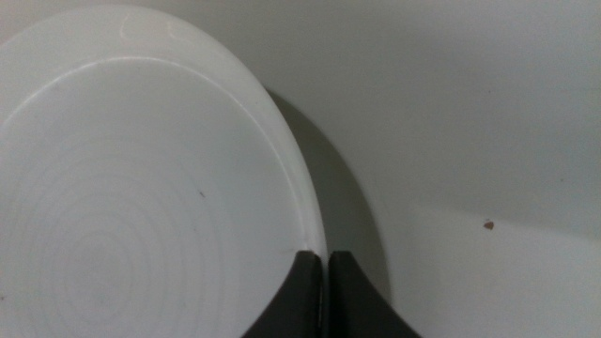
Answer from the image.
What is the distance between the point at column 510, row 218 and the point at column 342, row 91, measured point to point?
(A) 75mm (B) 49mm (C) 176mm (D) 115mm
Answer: A
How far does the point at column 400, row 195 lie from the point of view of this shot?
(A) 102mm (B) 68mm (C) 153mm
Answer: C
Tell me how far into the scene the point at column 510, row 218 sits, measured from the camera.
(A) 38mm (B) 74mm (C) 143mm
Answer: C
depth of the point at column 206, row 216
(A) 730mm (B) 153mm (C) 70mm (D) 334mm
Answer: B
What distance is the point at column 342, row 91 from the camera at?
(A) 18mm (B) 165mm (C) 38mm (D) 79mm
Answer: B
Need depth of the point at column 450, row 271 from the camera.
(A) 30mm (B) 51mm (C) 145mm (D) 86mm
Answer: C
